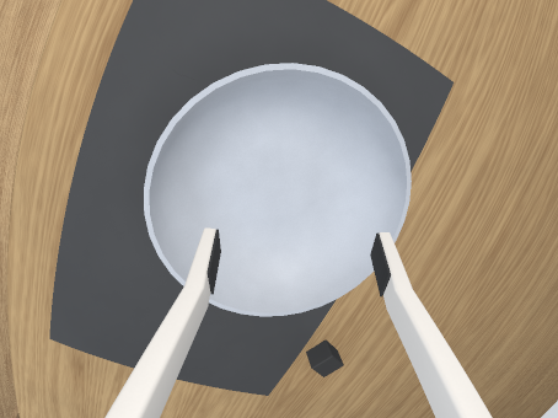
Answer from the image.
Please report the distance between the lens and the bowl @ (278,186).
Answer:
Roughly 21.3cm.
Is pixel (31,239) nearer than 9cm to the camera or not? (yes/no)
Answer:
no
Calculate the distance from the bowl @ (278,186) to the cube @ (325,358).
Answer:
It comes to 15.6cm.
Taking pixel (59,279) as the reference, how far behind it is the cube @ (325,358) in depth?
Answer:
About 5.2cm.
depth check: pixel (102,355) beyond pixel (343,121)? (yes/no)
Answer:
yes
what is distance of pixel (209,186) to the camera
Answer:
Looks like 20.5cm.
